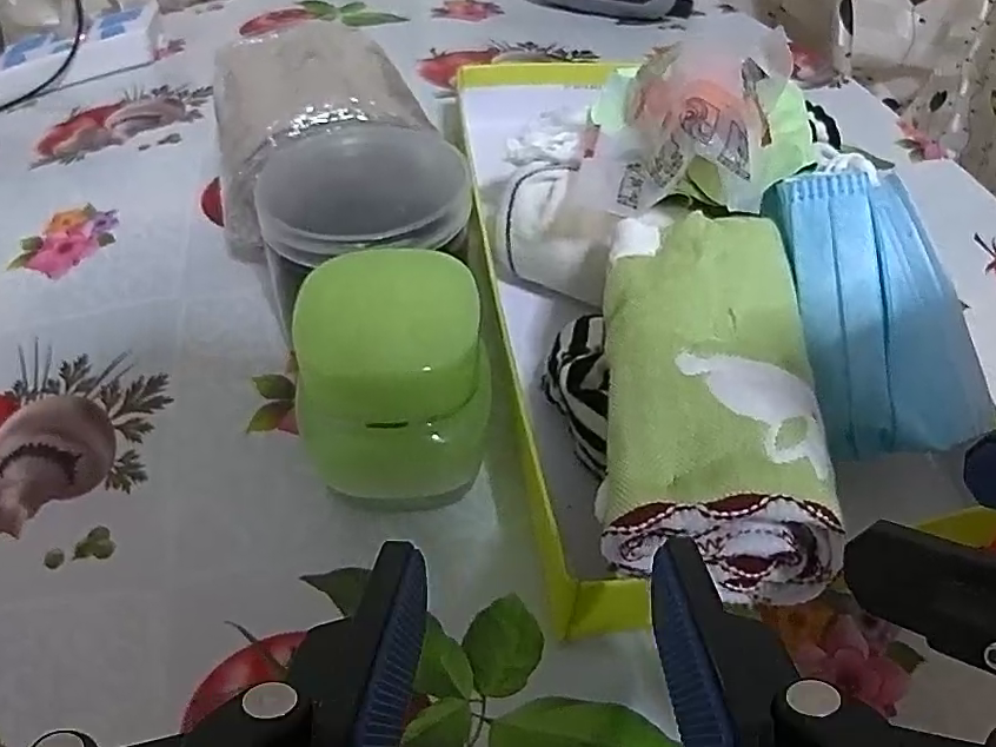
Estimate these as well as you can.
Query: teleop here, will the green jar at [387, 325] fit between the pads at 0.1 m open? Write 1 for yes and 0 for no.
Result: 1
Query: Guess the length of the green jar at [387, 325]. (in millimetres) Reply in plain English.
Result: The overall length of the green jar at [387, 325] works out to 71 mm.
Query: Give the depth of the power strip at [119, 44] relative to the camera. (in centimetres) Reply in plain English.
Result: The power strip at [119, 44] lies at roughly 41.9 cm from the camera.
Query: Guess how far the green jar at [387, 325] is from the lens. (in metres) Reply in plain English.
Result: From the lens, the green jar at [387, 325] is about 0.174 m away.
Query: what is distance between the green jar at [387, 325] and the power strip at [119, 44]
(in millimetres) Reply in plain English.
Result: The distance of the green jar at [387, 325] from the power strip at [119, 44] is about 422 mm.
